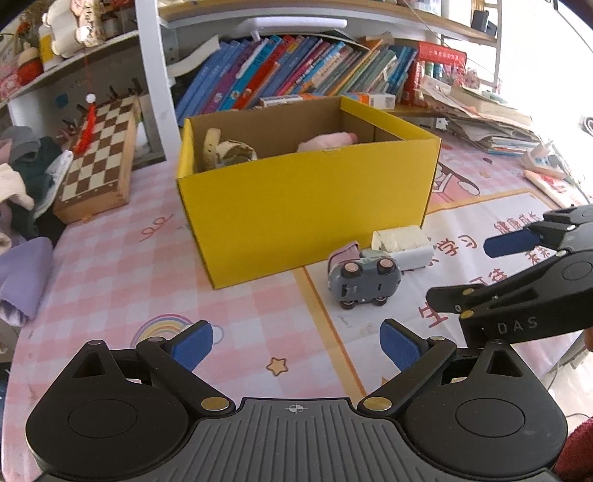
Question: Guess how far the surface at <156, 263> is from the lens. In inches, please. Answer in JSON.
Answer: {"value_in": 11.3}

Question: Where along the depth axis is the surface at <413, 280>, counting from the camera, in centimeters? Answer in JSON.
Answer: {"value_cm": 25.4}

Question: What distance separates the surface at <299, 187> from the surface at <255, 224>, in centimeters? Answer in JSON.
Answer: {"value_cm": 4.6}

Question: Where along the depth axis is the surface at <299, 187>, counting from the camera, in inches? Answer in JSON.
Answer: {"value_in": 8.3}

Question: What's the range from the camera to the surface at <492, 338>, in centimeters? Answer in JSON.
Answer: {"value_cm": 10.2}

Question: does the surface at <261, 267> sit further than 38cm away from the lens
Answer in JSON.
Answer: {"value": false}

